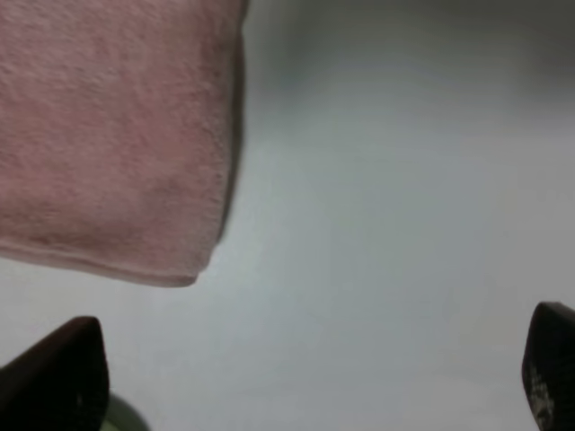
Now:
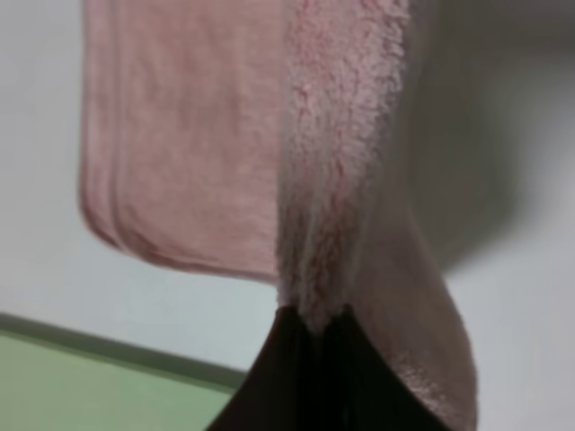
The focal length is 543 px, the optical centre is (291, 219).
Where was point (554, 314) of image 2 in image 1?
[395, 350]
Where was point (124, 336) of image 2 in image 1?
out of view
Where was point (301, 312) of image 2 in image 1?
moved
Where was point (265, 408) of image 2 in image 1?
on the gripper
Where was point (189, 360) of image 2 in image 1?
out of view
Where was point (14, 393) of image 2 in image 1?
out of view
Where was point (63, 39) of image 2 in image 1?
out of view
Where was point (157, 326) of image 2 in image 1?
out of view
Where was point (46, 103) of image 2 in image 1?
out of view
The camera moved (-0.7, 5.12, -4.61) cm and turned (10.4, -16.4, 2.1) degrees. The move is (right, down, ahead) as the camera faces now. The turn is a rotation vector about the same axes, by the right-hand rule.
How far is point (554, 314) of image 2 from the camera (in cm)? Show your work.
Match in image 1: (395, 350)
Lens distortion: small
With the camera's turn undone = (395, 350) rotated by (-10.4, 16.4, -2.1) degrees = (593, 475)
Disparity in y = 475 − 314 = 161 px
Pixels from centre = 475 − 219 = 256 px
Depth = (focal length × move down − pixels from centre × move ahead) ÷ disparity = (543 × 5.12 − 256 × (-4.61)) ÷ 161 = (2780.16 − (-1180.16)) ÷ 161 = 3960.32 ÷ 161 = 24.6 cm
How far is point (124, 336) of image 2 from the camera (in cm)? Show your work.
Match in image 1: out of view, so can't triangulate
Depth by eye ≈ 31.9 cm
